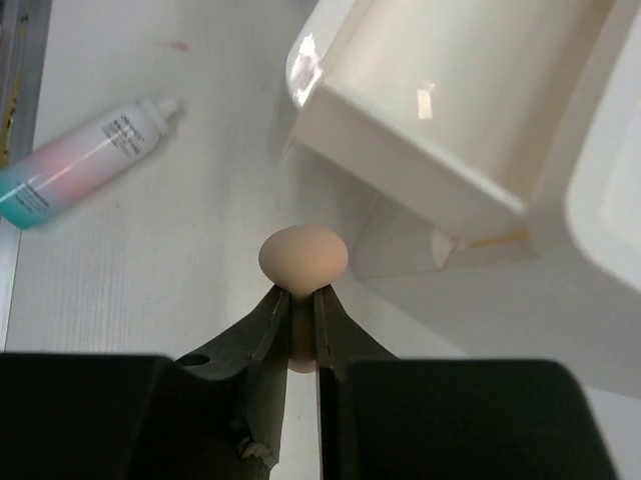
- point (155, 169) depth (m): 0.350
- distance to point (445, 83) minus distance to the tan sponge at (303, 260) (m): 0.125
- point (533, 98) distance to camera (m): 0.266
